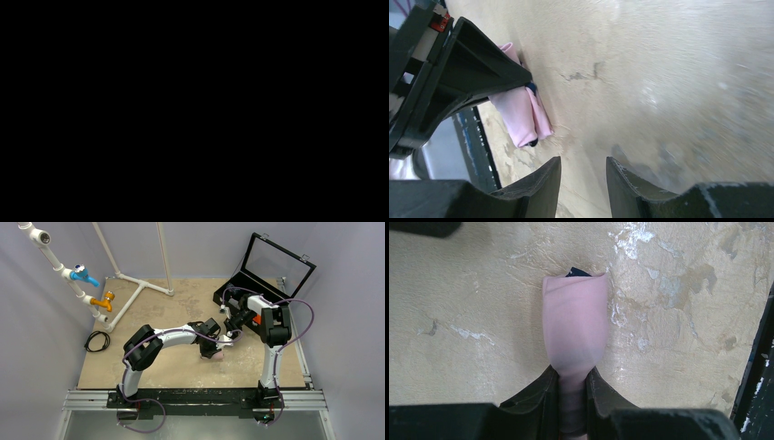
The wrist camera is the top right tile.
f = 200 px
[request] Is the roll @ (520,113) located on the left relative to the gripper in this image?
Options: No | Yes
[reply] Yes
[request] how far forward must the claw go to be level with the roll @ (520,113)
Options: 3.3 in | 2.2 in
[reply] 2.2 in
